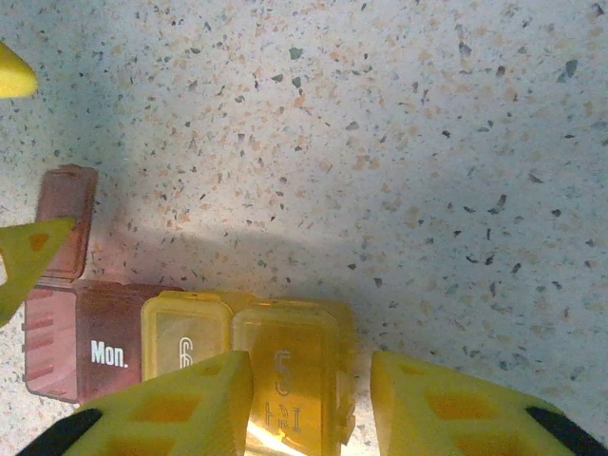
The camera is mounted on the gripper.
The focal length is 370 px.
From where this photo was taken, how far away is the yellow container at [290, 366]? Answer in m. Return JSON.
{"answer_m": 0.09}
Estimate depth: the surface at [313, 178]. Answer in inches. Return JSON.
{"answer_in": 4}
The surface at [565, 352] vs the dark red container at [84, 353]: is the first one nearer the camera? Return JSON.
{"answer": true}
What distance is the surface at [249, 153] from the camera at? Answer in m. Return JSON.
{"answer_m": 0.12}
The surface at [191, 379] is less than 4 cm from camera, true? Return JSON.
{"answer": false}
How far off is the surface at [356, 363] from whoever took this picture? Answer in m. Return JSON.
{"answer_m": 0.11}
